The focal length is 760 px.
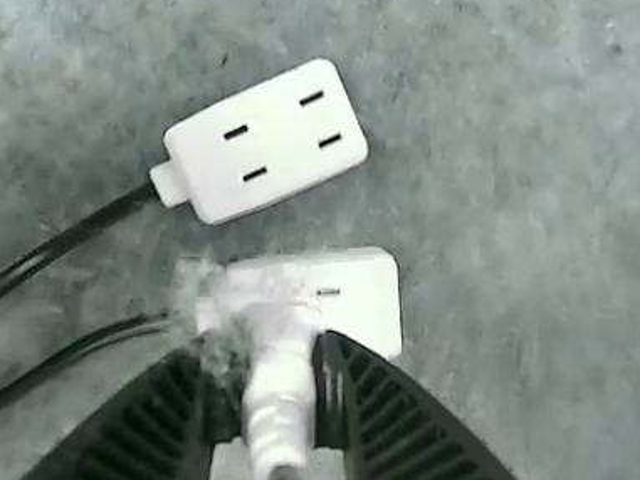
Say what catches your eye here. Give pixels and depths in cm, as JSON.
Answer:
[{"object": "white outlet socket", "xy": [338, 291], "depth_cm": 20.5}, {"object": "white two-prong plug", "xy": [274, 406], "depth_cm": 11.4}]

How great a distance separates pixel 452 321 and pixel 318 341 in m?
0.11

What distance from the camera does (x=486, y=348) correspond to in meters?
0.24

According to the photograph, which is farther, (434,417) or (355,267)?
(355,267)

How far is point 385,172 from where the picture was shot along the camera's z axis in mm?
224

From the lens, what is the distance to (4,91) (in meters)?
0.21

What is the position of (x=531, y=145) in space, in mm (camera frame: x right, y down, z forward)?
(63, -28, 226)

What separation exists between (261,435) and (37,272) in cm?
13.2

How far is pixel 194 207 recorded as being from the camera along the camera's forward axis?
8.09 inches

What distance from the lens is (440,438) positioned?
0.11 meters

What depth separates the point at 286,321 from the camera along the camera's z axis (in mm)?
133

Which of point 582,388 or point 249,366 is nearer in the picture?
point 249,366

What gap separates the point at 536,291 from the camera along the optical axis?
235 millimetres

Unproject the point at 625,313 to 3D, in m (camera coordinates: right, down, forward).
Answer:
(0.097, 0.023, 0.238)

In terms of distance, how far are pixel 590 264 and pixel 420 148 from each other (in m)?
0.07

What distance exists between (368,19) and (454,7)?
25mm

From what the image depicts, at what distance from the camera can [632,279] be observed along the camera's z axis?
23.6cm
